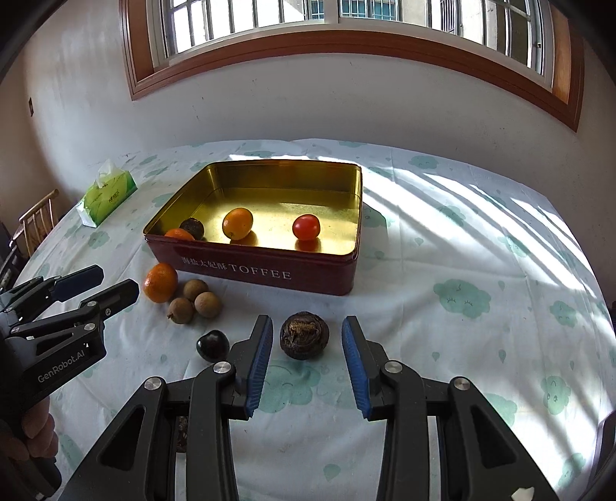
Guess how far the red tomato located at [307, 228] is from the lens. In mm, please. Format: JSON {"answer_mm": 251}
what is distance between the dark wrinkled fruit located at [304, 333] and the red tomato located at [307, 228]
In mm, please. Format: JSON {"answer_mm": 121}
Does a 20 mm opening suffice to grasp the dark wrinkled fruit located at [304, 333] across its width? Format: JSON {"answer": false}
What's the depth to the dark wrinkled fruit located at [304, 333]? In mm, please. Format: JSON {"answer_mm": 167}
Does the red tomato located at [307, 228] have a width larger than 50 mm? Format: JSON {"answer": false}
